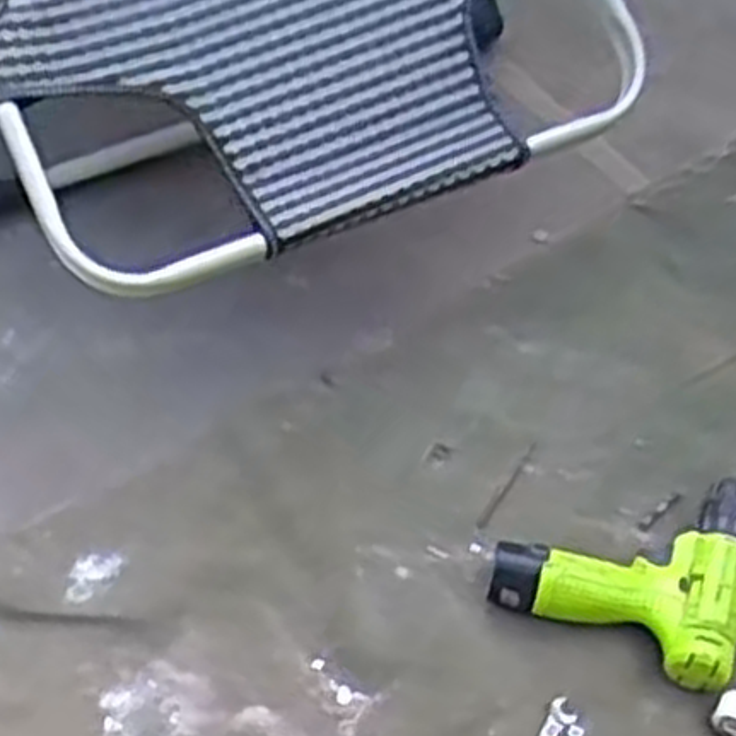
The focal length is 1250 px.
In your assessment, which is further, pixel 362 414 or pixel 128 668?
pixel 362 414

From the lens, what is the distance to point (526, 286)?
1.102m

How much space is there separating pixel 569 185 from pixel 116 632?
57.4 cm

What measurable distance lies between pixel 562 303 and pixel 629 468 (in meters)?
0.171

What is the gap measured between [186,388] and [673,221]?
0.470 meters

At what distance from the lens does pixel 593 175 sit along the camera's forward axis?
46.29 inches

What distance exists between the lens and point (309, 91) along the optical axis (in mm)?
993

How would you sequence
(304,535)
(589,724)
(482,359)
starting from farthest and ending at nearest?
(482,359) > (304,535) > (589,724)

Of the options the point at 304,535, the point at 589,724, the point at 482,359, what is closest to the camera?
the point at 589,724

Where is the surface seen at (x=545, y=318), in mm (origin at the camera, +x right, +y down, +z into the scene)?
(151, -40, 1088)

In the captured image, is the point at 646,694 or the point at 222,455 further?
the point at 222,455

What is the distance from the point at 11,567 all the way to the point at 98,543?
6.7 centimetres

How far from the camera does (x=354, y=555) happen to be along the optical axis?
0.949 meters

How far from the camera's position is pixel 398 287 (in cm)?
109.2

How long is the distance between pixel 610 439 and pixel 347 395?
214mm

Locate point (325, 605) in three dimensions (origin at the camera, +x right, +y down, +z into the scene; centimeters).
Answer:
(-3.2, 17.9, 93.0)

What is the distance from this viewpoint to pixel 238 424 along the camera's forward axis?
1.024 m

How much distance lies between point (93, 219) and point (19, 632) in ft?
1.261

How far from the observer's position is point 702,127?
126.2 centimetres

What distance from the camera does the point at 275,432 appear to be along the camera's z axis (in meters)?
1.012

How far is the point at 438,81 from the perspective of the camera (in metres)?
1.010

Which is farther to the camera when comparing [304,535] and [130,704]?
[304,535]

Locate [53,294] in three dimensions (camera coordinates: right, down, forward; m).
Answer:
(-0.266, -0.061, 1.064)
